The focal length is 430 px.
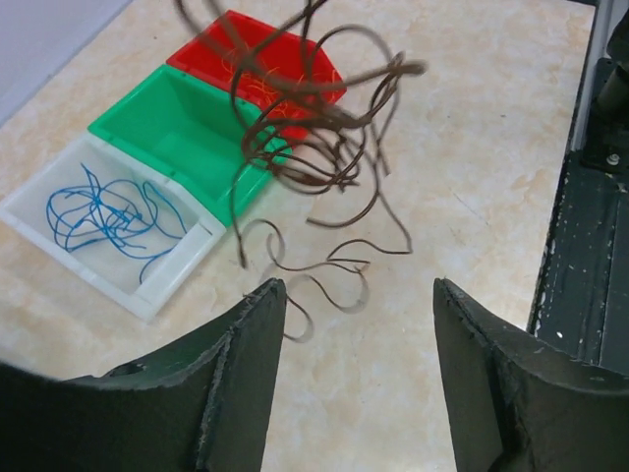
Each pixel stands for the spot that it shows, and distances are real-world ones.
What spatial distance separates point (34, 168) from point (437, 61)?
553 mm

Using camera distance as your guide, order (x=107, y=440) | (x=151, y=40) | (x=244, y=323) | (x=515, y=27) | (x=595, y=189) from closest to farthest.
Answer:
(x=107, y=440)
(x=244, y=323)
(x=595, y=189)
(x=515, y=27)
(x=151, y=40)

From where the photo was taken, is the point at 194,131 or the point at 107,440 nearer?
the point at 107,440

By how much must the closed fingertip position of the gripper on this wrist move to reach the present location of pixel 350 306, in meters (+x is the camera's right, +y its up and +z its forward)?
(0.022, -0.053, 0.288)

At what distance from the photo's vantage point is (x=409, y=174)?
50.6 cm

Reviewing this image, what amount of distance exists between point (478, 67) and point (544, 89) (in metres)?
0.097

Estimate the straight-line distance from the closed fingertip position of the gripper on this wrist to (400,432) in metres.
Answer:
0.283

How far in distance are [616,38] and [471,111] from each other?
175mm

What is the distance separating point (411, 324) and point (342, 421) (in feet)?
0.372

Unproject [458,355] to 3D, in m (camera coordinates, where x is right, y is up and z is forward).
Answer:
(0.038, -0.031, 0.108)

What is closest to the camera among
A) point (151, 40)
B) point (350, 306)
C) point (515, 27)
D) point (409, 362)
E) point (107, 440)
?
point (107, 440)

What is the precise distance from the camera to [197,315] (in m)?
0.450

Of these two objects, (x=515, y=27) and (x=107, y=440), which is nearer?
(x=107, y=440)

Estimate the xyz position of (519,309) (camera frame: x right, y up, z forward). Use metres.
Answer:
(0.209, -0.075, 0.413)

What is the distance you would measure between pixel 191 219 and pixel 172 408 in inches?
16.13

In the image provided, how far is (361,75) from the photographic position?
1.943ft

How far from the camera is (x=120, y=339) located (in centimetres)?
44.6

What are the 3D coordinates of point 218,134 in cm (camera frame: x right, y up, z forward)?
(-12.0, 12.9, 55.2)

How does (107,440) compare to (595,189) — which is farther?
(595,189)

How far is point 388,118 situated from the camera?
548 mm

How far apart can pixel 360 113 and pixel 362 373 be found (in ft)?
1.092

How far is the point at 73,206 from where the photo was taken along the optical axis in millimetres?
499

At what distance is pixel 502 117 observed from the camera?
20.99 inches

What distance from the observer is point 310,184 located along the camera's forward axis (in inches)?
19.92

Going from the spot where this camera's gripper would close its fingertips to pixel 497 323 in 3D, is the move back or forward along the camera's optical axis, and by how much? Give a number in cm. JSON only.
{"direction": "back", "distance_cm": 5.0}

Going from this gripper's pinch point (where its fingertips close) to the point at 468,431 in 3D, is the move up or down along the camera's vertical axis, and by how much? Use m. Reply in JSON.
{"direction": "down", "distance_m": 0.028}

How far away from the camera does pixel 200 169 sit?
539 mm
